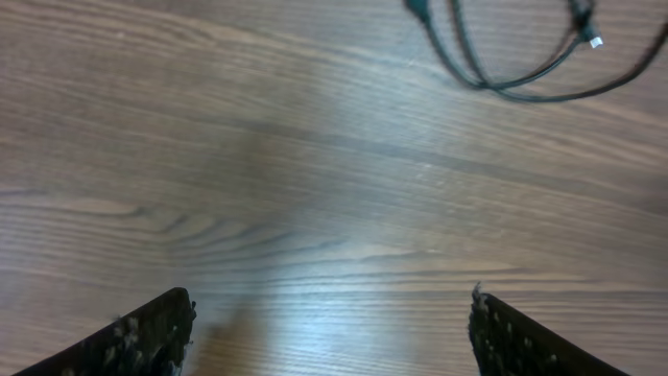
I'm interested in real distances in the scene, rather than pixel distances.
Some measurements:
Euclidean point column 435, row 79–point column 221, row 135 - 186 mm
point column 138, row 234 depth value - 302 mm
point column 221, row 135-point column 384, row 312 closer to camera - point column 221, row 135
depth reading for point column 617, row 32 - 282 mm
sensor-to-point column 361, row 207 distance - 306 mm
